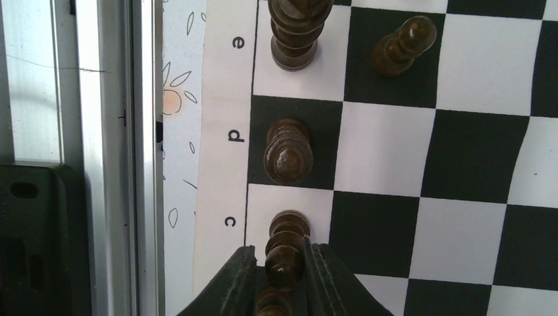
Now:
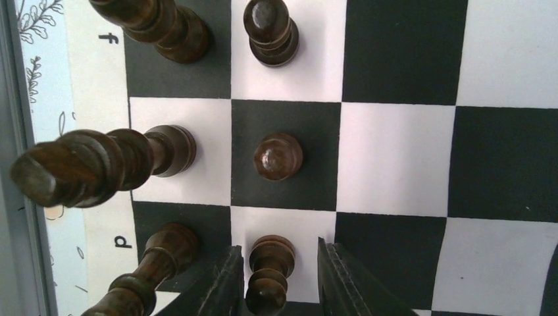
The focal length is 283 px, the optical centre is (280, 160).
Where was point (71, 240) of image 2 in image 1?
[184, 136]
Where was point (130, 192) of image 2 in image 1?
[250, 87]
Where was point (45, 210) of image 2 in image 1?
[164, 101]
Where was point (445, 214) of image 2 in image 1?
[525, 114]
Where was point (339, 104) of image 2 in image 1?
[444, 14]
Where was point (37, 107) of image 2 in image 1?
[169, 6]
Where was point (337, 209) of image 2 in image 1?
[435, 107]
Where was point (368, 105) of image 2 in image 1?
[468, 16]
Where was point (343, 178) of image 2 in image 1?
[441, 80]
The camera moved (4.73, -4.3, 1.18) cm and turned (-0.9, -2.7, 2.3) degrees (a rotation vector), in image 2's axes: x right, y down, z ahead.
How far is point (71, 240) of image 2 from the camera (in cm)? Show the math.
In image 1: (184, 136)
Lens distortion: small
Corrected for the turn = (184, 136) rotated by (0.9, 2.7, -2.3) degrees = (198, 135)
Disparity in x = 198 − 71 = 127 px
Pixels from centre = 198 − 280 = -82 px
Depth = (focal length × move right − pixels from centre × move ahead) / disparity = (283 × 4.73 − (-82) × 1.18) / 127 = (1338.59 − (-96.76)) / 127 = 1435.35 / 127 = 11.3 cm
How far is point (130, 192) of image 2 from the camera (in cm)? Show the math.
In image 1: (250, 87)
Lens distortion: small
Corrected for the turn = (250, 87) rotated by (0.9, 2.7, -2.3) degrees = (260, 84)
Disparity in x = 260 − 130 = 130 px
Pixels from centre = 260 − 280 = -20 px
Depth = (focal length × move right − pixels from centre × move ahead) / disparity = (283 × 4.73 − (-20) × 1.18) / 130 = (1338.59 − (-23.6)) / 130 = 1362.19 / 130 = 10.5 cm
